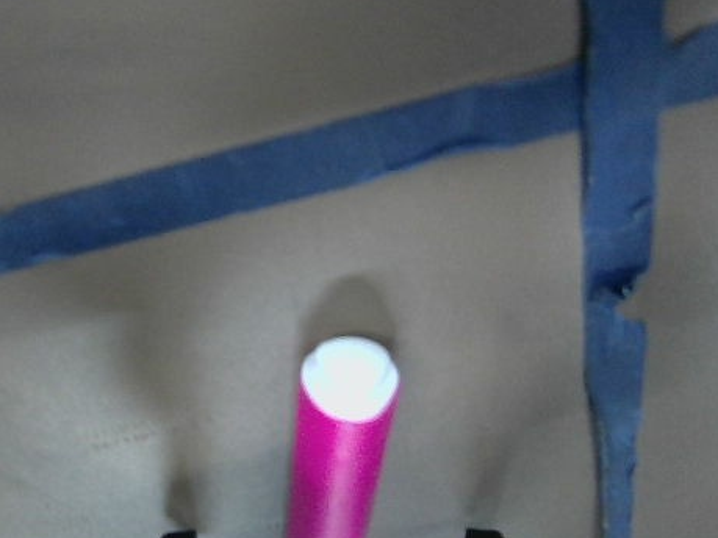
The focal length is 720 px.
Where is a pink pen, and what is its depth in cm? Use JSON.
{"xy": [348, 394], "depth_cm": 10.9}
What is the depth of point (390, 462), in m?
0.14
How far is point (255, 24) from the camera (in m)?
0.09
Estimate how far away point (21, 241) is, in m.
0.10
